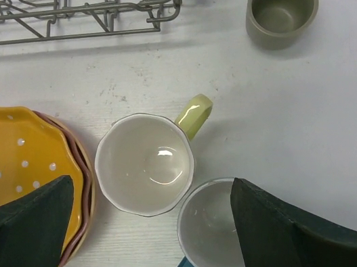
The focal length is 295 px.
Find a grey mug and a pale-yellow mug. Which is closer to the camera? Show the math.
Grey mug: pixel (282, 11), depth ≈ 32.5 cm
Pale-yellow mug: pixel (145, 162), depth ≈ 26.0 cm
Comparison: 26.0 < 32.5
Answer: pale-yellow mug
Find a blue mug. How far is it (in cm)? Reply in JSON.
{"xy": [211, 230], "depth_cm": 24.9}
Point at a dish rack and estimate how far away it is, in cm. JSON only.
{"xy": [28, 14], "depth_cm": 35.5}
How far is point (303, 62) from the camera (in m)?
0.33
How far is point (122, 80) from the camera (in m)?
0.36
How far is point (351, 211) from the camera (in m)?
0.31
